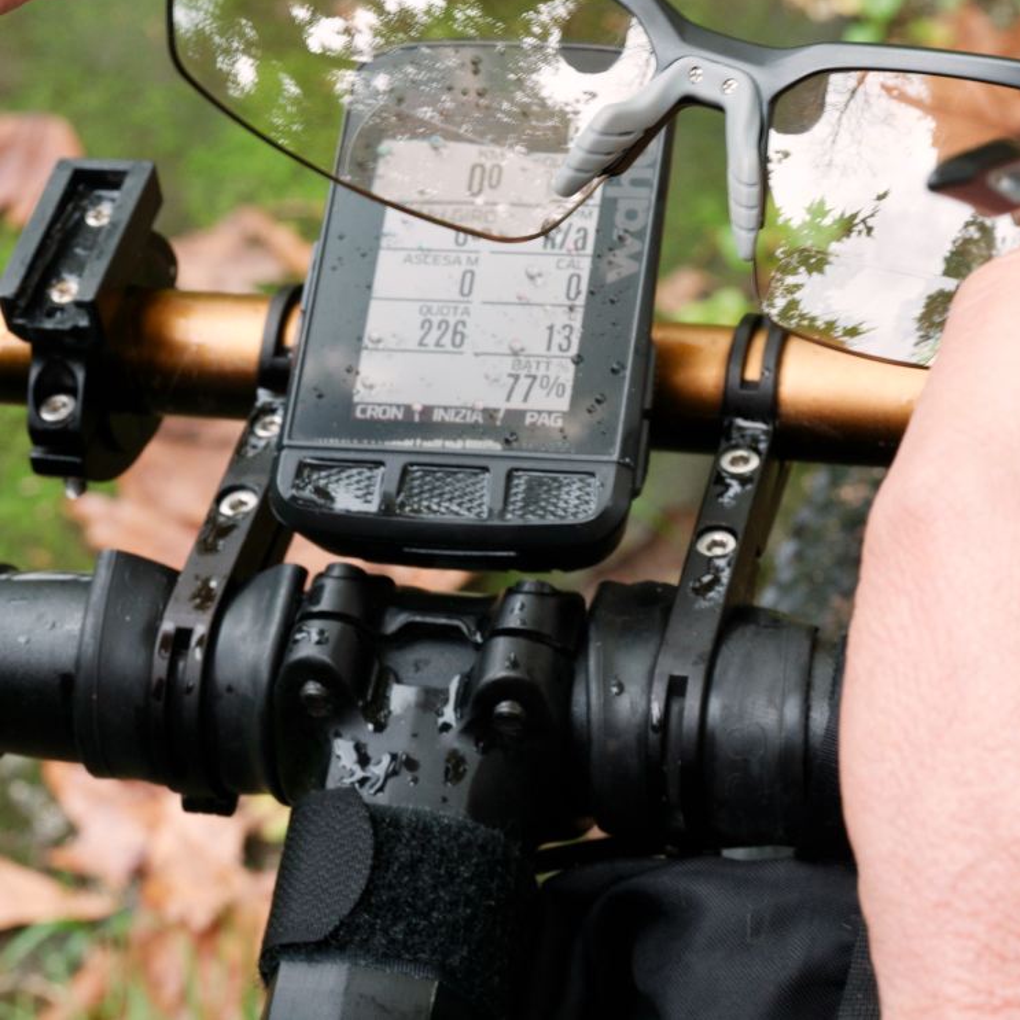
[INFO] lens-to-photochromic lens @ (407,55) distance: 42.5cm
[INFO] viewer distance to the bike computer: 41.2cm
[INFO] range to the eyeglass nose bridge: 41.0cm
[INFO] the black plastic bracket @ (715,577) to the photochromic lens @ (407,55) dist: 9.6cm
[INFO] the black plastic bracket @ (715,577) distance from viewpoint: 39.3cm
[INFO] d(the bike computer @ (472,375), the eyeglass nose bridge @ (655,110)): 4.9cm
[INFO] measured distance point (218,630) to point (847,262): 10.8cm
